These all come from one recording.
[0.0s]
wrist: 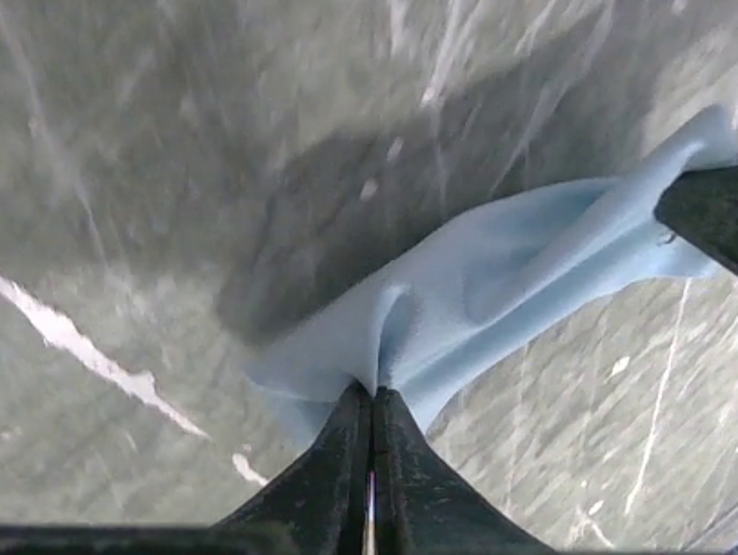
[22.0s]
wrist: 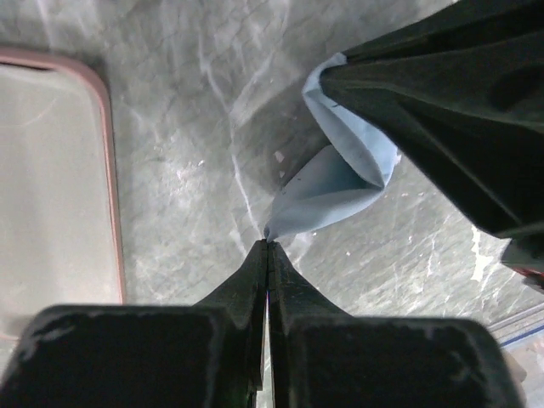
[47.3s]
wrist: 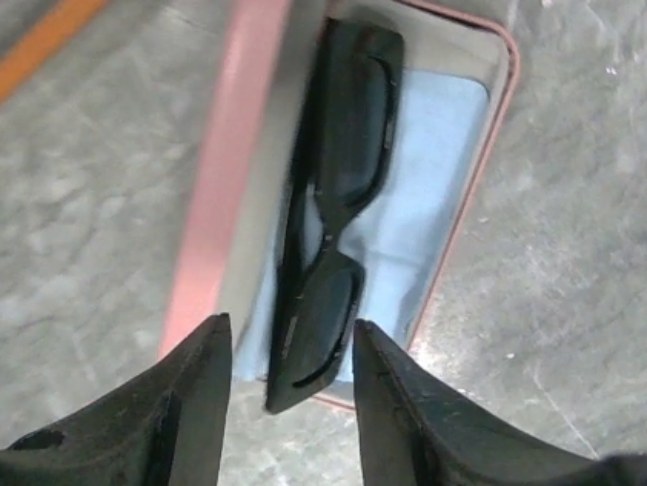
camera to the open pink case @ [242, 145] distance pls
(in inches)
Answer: 6.0 inches
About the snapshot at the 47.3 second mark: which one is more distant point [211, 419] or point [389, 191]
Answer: point [389, 191]
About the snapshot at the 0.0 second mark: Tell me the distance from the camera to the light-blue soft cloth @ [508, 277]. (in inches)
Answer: 6.4 inches
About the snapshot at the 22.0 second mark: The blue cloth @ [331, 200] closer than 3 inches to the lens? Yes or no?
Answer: no
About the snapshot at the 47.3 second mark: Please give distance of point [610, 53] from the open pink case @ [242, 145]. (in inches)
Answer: 5.7 inches
